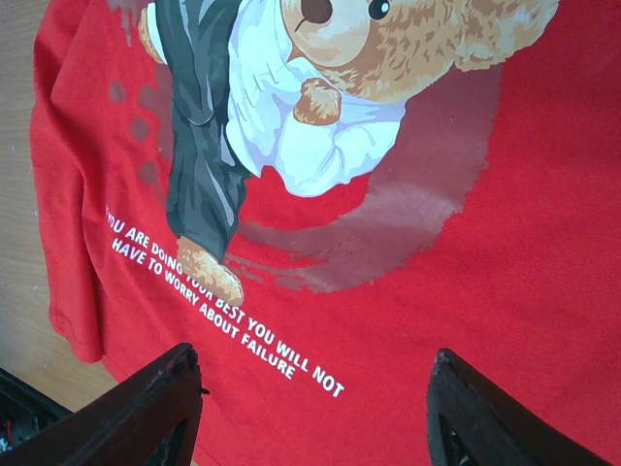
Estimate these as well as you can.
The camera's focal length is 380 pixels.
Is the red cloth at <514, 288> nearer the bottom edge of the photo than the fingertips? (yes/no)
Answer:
No.
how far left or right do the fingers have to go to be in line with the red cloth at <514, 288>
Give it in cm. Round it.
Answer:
My estimate is 9cm to the right.
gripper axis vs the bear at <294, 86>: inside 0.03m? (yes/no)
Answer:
no
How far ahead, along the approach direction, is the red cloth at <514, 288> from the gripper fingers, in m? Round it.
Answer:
Around 0.06m to go.
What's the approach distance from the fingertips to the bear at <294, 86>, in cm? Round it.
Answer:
14cm from the fingertips.
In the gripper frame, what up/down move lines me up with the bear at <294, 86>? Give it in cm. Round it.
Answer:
Move 5cm up.
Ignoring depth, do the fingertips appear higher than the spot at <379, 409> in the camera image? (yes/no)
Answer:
Yes.
